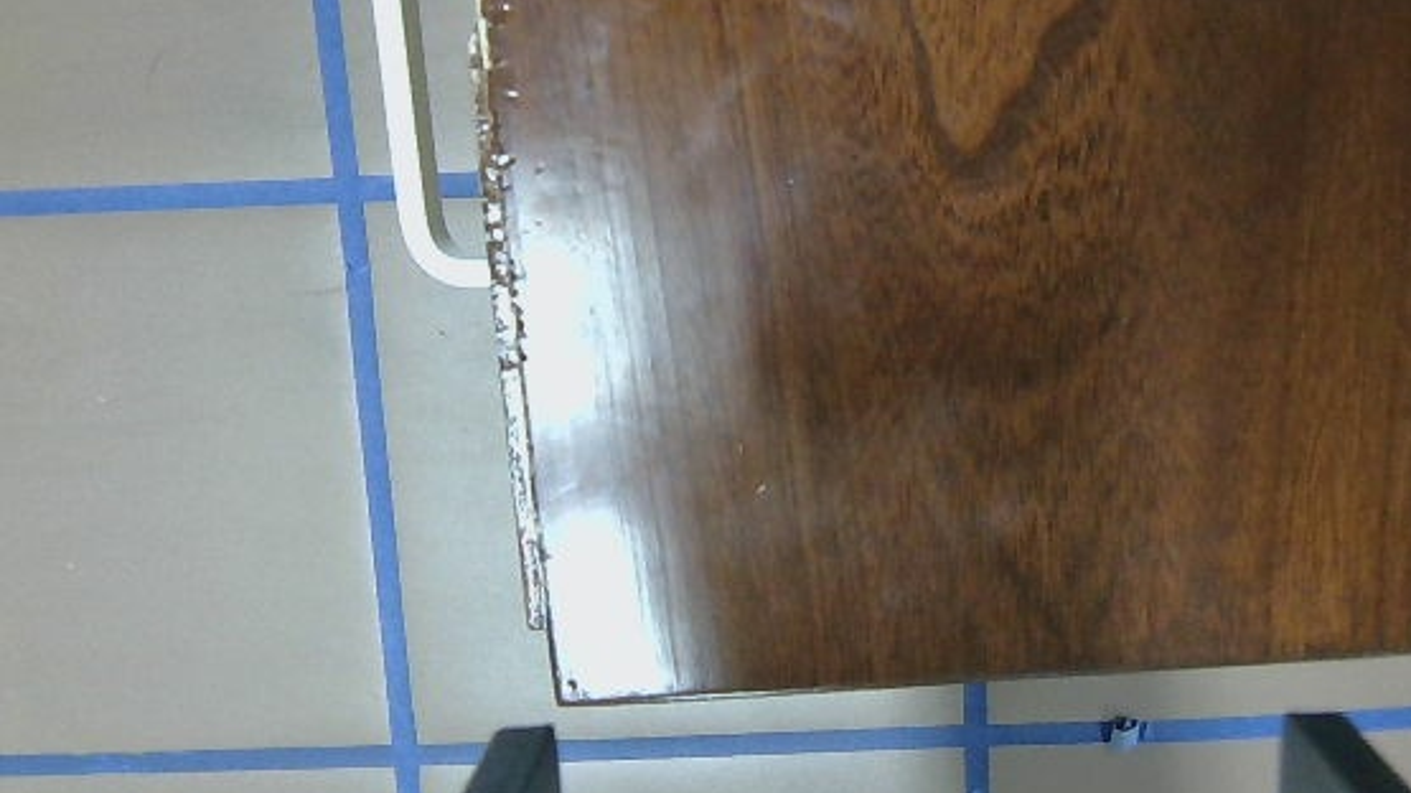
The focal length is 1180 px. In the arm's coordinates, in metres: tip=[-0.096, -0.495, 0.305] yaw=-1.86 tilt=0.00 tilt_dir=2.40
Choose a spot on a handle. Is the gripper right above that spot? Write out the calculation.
Handle: pixel (395, 13)
Where the gripper would land: (881, 528)
Offset right in the image ≈ -0.119 m
Offset up in the image ≈ 0.120 m
Image right, in the arm's axes = (cos(yaw), sin(yaw)) = (cos(-1.86), sin(-1.86)) = (-0.285, -0.958)
Image up, in the arm's axes = (-sin(yaw), cos(yaw)) = (0.958, -0.285)
Move = offset right × image right + offset up × image up = -0.119 × (-0.285, -0.958) + 0.120 × (0.958, -0.285) = (0.149, 0.080) m
Goal = tip + move = (-0.096, -0.495) + (0.149, 0.080) = (0.053, -0.415) m
Length of the move = √(0.149² + 0.080²) = 0.169 m
Lined up (within 0.02 m)? 0.169 ≥ 0.02, so no
